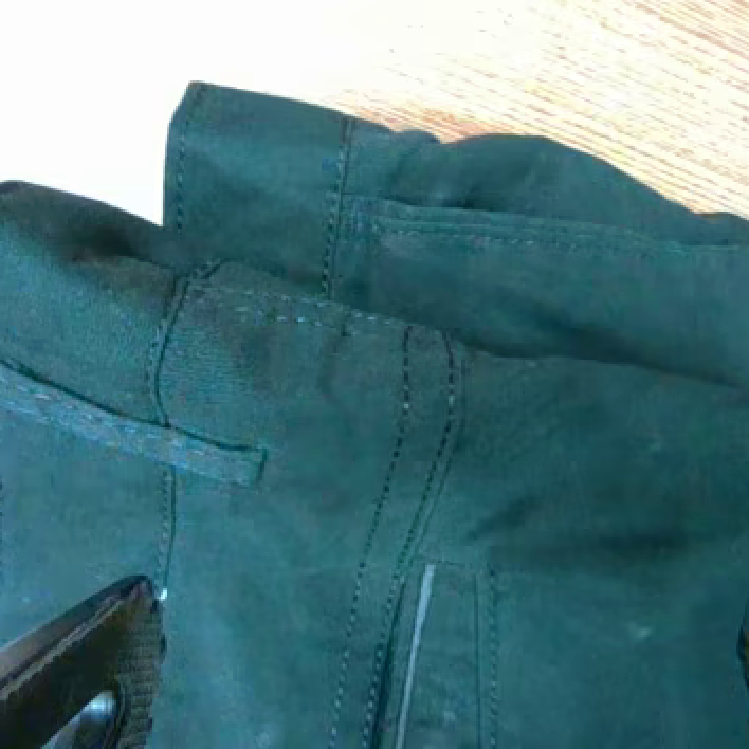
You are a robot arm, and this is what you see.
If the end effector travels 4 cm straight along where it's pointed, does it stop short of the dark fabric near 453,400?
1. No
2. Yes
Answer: 2
